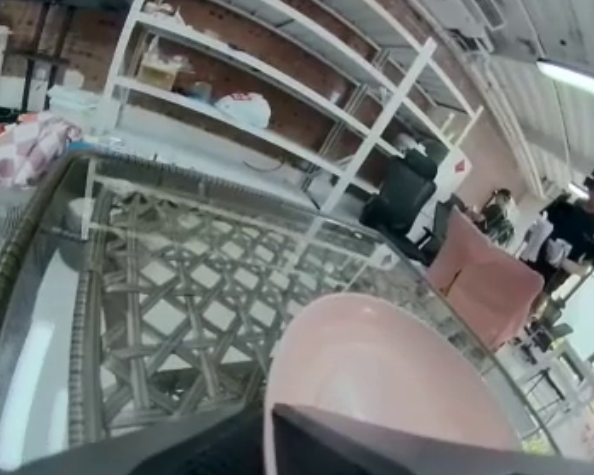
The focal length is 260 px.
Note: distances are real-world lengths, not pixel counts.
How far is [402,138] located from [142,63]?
244.4cm

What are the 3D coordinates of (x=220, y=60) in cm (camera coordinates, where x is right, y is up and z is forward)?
(-60.8, 154.1, 196.7)

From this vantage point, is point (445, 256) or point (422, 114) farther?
point (422, 114)

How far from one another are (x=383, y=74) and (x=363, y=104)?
402 mm

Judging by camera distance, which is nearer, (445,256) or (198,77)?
(445,256)

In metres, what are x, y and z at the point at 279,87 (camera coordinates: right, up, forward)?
(-0.130, 1.381, 2.241)

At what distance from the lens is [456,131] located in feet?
8.393

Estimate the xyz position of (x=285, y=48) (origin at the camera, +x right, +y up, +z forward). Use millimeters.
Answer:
(-68, 1711, 2105)

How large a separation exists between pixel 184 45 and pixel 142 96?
55.9 centimetres

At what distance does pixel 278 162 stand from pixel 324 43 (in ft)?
3.976

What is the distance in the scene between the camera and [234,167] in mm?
2299

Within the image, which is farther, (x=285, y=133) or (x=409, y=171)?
(x=285, y=133)

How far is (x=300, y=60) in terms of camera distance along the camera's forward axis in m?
2.205

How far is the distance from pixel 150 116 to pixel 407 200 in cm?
238.3

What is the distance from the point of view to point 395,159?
2.281 metres

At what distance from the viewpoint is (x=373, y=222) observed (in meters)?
2.113

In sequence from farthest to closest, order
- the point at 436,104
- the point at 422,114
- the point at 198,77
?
the point at 436,104, the point at 422,114, the point at 198,77

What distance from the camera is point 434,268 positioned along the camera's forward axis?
1.396 meters

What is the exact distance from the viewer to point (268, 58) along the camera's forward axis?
2.116 m

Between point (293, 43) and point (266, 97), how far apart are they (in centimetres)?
55.6

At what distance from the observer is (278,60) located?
2.148 metres

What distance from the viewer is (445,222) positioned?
2.666m

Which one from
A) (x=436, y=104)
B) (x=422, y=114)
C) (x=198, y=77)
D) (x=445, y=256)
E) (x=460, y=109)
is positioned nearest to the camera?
(x=445, y=256)
